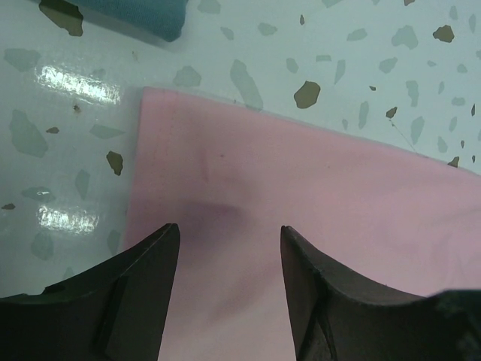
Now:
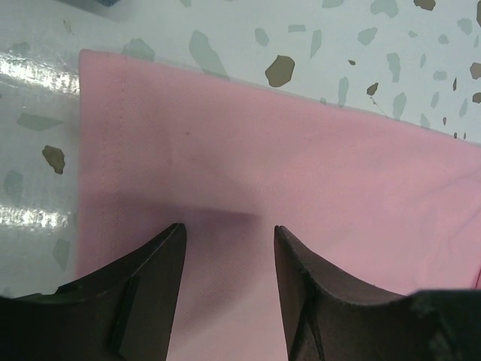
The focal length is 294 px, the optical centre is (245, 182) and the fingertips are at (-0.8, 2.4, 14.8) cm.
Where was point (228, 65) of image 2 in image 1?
[262, 89]
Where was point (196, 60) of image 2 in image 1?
[235, 84]
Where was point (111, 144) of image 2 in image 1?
[159, 162]
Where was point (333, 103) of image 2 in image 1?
[354, 125]
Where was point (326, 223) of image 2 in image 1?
[342, 240]
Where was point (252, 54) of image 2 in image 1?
[283, 80]
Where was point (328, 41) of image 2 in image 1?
[351, 70]
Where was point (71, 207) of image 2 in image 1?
[124, 203]
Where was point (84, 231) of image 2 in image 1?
[133, 225]
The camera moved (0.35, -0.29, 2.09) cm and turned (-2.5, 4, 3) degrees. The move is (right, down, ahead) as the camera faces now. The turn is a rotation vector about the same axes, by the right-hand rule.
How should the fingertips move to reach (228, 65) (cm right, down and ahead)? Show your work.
Same point in image 1: (262, 89)
Lens distortion: small
Corrected for the turn = (262, 89) rotated by (2.5, -4, -3) degrees = (236, 75)
Parallax in y = 75 − 65 = 10 px
Pixels from centre = 75 − 182 = -107 px
Depth = (focal length × move down − pixels from centre × move ahead) ÷ parallax = (294 × (-0.29) − (-107) × 2.09) ÷ 10 = (-85.26 − (-223.63)) ÷ 10 = 138.37 ÷ 10 = 13.8 cm
Right of the camera = (x − centre x) × depth ÷ focal length = (228 − 245) × 13.8 ÷ 294 = -0.8 cm
Down from the camera = (y − centre y) × depth ÷ focal length = (65 − 182) × 13.8 ÷ 294 = -5.5 cm
From the fingertips = (right, down, depth) − fingertips = (-0.8, -5.5, 13.8) − (-0.8, 2.4, 14.8) = (0.0, -7.9, -1.0) cm
If I closed now, would that point be between the fingertips? no
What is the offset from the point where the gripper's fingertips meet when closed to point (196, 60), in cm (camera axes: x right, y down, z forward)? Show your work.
Same point in image 1: (235, 84)
Lens distortion: small, but there's too little parallax to triangulate reliably
Depth by eye ≈ 13.8 cm
Right of the camera = (x − centre x) × depth ÷ focal length = (196 − 245) × 13.8 ÷ 294 = -2.3 cm
Down from the camera = (y − centre y) × depth ÷ focal length = (60 − 182) × 13.8 ÷ 294 = -5.7 cm
From the fingertips = (right, down, depth) − fingertips = (-2.3, -5.7, 13.8) − (-0.8, 2.4, 14.8) = (-1.5, -8.1, -1.0) cm
If I closed now, would that point be between the fingertips? no
